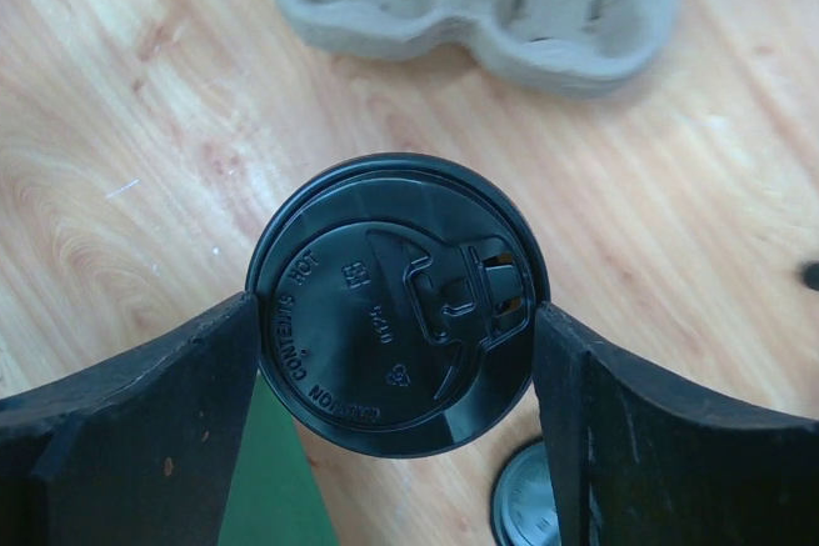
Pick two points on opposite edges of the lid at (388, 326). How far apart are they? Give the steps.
Real span ≈ 8.2 cm
Edge pixels: (361, 451), (427, 156)
Span in pixels = √((427 − 361)² + (451 − 156)²) = 302 px
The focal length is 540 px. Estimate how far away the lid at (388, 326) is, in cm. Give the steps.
Distance = focal length × real span / span in pixels = 540 × 8.2 / 302 = 14.7 cm
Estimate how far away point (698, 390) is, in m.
0.082
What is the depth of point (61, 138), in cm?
33.7
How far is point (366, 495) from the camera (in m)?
0.343
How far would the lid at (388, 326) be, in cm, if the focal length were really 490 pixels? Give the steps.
Distance = focal length × real span / span in pixels = 490 × 8.2 / 302 = 13.3 cm
